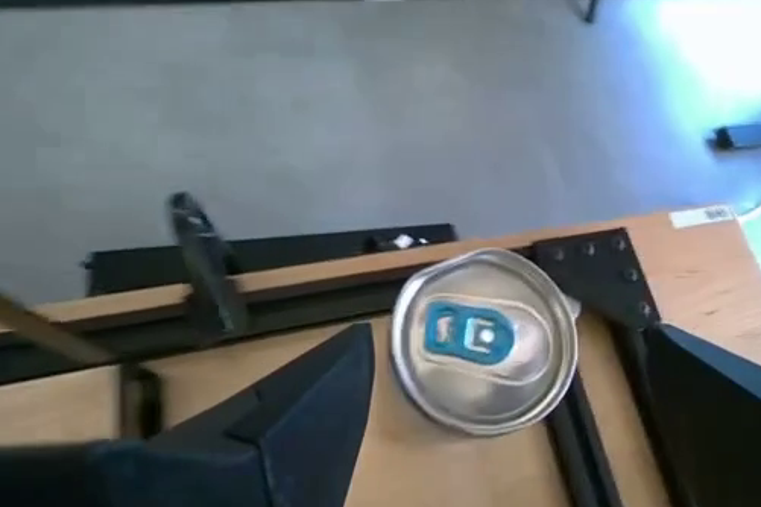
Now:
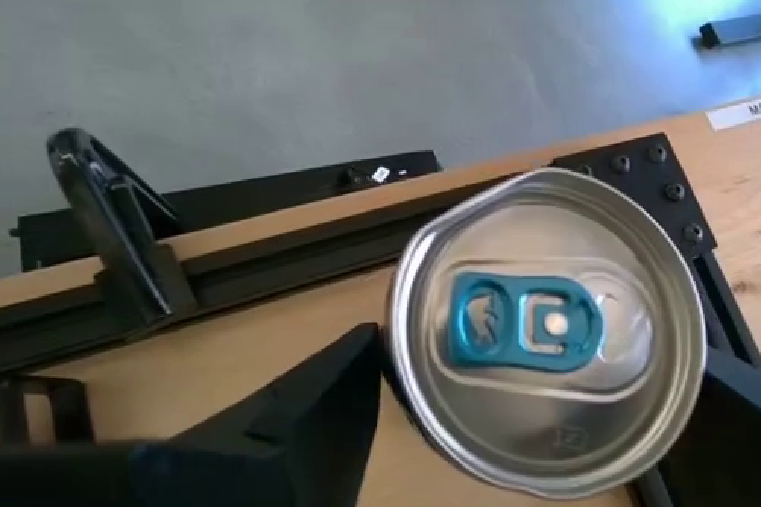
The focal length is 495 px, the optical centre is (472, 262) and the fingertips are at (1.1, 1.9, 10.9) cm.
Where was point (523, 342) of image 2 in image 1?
[467, 344]
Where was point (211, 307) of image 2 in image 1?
[261, 329]
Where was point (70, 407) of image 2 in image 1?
[152, 393]
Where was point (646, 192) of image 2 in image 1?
[605, 273]
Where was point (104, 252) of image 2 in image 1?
[195, 280]
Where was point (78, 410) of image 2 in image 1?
[155, 396]
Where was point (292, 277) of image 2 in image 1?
[323, 313]
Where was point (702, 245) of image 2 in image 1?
[649, 318]
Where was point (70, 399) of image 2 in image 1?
[152, 388]
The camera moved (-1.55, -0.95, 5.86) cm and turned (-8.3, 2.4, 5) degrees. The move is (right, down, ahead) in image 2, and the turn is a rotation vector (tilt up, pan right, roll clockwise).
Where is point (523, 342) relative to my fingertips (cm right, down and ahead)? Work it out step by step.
Same point in image 1: (467, 344)
Lens distortion: small
With the camera's turn undone = (467, 344) rotated by (8.3, -2.4, -5) degrees = (450, 273)
Parallax in x = 450 − 523 = -73 px
Pixels from centre = 450 − 472 = -22 px
Depth = (focal length × move right − pixels from centre × move ahead) ÷ parallax = (495 × (-1.55) − (-22) × 5.86) ÷ (-73) = (-767.25 − (-128.92)) ÷ (-73) = -638.33 ÷ (-73) = 8.7 cm
Right of the camera = (x − centre x) × depth ÷ focal length = (523 − 472) × 8.7 ÷ 495 = 0.9 cm
Down from the camera = (y − centre y) × depth ÷ focal length = (342 − 262) × 8.7 ÷ 495 = 1.4 cm
Offset = (right, down, depth) − fingertips = (0.9, 1.4, 8.7) − (1.1, 1.9, 10.9) = (-0.2, -0.5, -2.2) cm
Between the fingers? maybe
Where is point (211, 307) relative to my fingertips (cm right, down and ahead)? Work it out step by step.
Same point in image 1: (261, 329)
Lens distortion: small
With the camera's turn undone = (261, 329) rotated by (8.3, -2.4, -5) degrees = (242, 277)
Parallax in x = 242 − 211 = 31 px
Pixels from centre = 242 − 472 = -230 px
Depth = (focal length × move right − pixels from centre × move ahead) ÷ parallax = (495 × (-1.55) − (-230) × 5.86) ÷ 31 = (-767.25 − (-1347.8)) ÷ 31 = 580.55 ÷ 31 = 18.7 cm
Right of the camera = (x − centre x) × depth ÷ focal length = (211 − 472) × 18.7 ÷ 495 = -9.9 cm
Down from the camera = (y − centre y) × depth ÷ focal length = (307 − 262) × 18.7 ÷ 495 = 1.7 cm
Offset = (right, down, depth) − fingertips = (-9.9, 1.7, 18.7) − (1.1, 1.9, 10.9) = (-11.0, -0.2, 7.8) cm
Between the fingers? no
